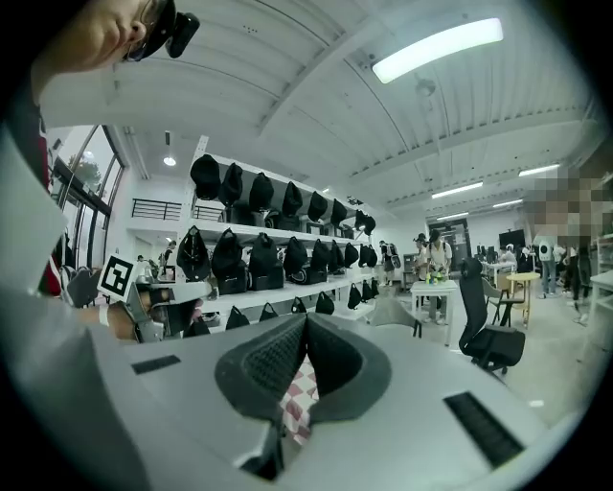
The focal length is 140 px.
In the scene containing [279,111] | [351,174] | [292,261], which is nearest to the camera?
[292,261]

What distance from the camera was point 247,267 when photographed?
97.4 centimetres

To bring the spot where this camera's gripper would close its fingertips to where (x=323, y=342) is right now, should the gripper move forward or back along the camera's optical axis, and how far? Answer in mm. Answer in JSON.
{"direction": "back", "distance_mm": 23}

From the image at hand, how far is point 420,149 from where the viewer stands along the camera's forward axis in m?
1.65

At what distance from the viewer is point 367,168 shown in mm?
2391

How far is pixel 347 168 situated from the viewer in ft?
7.96

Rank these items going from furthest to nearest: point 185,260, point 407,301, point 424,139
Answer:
point 407,301 → point 424,139 → point 185,260

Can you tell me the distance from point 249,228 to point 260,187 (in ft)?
0.82

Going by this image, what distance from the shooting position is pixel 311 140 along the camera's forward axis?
1776mm

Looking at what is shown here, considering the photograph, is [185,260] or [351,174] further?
[351,174]

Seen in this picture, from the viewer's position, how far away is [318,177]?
2733 mm

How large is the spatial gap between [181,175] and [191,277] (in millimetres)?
2760

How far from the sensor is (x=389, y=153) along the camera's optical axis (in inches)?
76.82

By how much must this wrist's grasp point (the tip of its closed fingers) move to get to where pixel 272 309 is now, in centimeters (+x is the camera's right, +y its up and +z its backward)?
(-18.9, -34.1, -70.1)

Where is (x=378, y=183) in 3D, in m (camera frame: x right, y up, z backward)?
(1.620, 1.315, -2.852)

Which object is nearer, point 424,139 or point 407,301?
point 424,139

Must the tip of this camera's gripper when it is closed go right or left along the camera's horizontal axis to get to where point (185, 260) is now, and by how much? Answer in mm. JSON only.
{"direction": "left", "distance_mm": 539}

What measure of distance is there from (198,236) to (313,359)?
0.76 meters

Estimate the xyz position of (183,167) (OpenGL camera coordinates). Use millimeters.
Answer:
(-2109, 1315, -1885)

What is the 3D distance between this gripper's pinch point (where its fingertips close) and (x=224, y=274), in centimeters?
69.9

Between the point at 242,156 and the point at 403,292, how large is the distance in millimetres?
5287

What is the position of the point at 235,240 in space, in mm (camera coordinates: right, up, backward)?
(-358, 16, -696)

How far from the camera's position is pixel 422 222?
3.68m

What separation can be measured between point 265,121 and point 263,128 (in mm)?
84

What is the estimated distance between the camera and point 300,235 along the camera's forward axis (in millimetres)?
1047

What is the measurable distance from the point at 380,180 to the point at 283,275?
2870mm

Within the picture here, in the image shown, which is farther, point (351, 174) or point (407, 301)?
point (407, 301)
